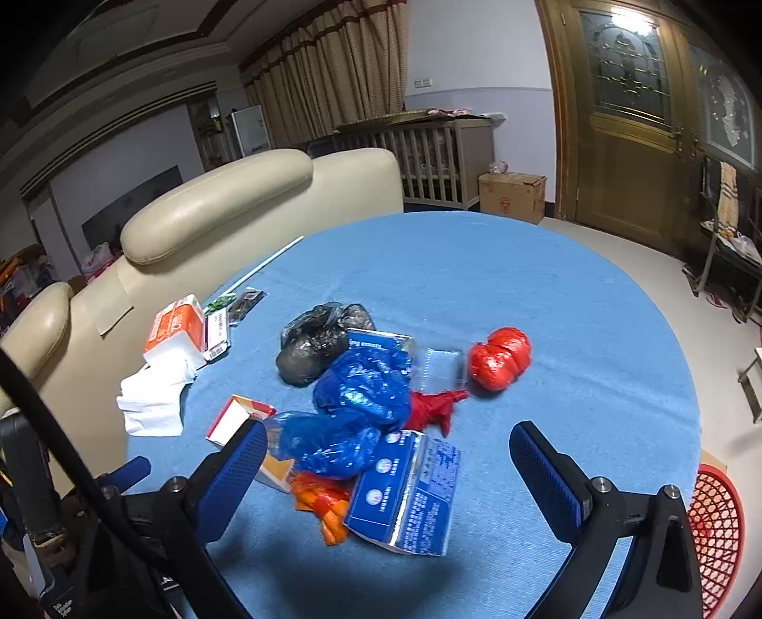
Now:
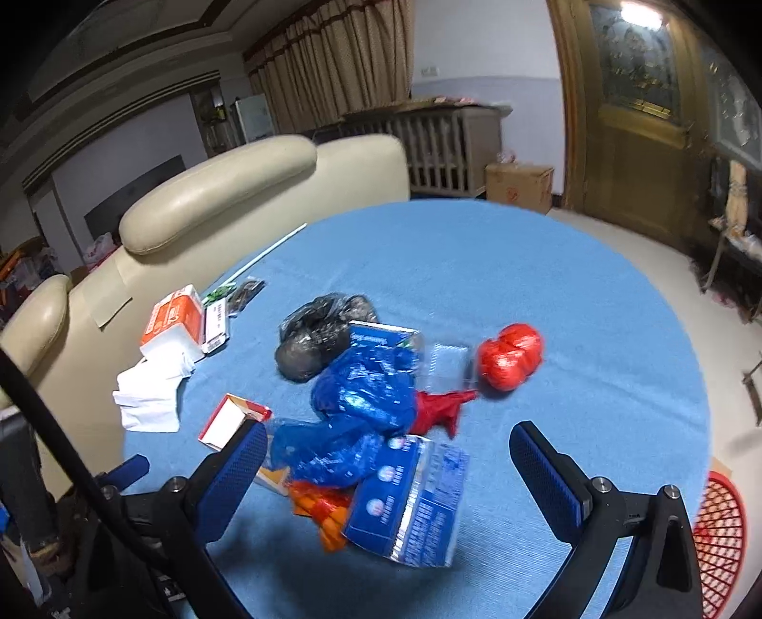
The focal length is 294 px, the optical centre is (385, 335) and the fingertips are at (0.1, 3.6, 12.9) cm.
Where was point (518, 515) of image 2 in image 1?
[510, 506]
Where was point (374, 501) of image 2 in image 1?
[373, 491]
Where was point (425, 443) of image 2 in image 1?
[419, 437]
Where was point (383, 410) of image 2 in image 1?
[380, 404]
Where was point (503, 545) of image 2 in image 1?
[496, 535]
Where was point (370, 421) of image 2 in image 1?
[368, 414]
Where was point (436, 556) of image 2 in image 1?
[432, 544]
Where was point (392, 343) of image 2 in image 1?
[388, 347]
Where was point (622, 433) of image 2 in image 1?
[611, 429]
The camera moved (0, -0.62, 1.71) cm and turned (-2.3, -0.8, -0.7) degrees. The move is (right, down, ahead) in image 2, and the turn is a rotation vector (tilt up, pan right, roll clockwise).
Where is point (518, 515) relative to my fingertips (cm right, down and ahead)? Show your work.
In image 1: (510, 506)
Lens distortion: too large to triangulate
Estimated depth ≈ 17.0 cm
Right of the camera ≈ 9.8 cm
Down from the camera ≈ 13.2 cm
From the fingertips = (right, down, depth) − fingertips = (9.8, 13.2, 17.0) − (0.1, 3.6, 12.9) = (9.7, 9.6, 4.1) cm
Between the fingers? no
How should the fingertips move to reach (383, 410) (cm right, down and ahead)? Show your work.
In image 1: (380, 404)
Lens distortion: small
Without the rotation = (380, 404) rotated by (2.3, 0.8, 0.7) degrees = (383, 392)
Parallax in y = 392 − 410 = -18 px
Pixels from centre = 392 − 335 = 57 px
Depth = (focal length × move down − pixels from centre × move ahead) / parallax = (294 × (-0.62) − 57 × 1.71) / (-18) = (-182.28 − 97.47) / (-18) = -279.75 / (-18) = 15.5 cm
Right of the camera = (x − centre x) × depth / focal length = (383 − 385) × 15.5 / 294 = -0.1 cm
Down from the camera = (y − centre y) × depth / focal length = (410 − 335) × 15.5 / 294 = 4.0 cm
From the fingertips = (right, down, depth) − fingertips = (-0.1, 4.0, 15.5) − (0.1, 3.6, 12.9) = (-0.2, 0.4, 2.6) cm
Between the fingers? no
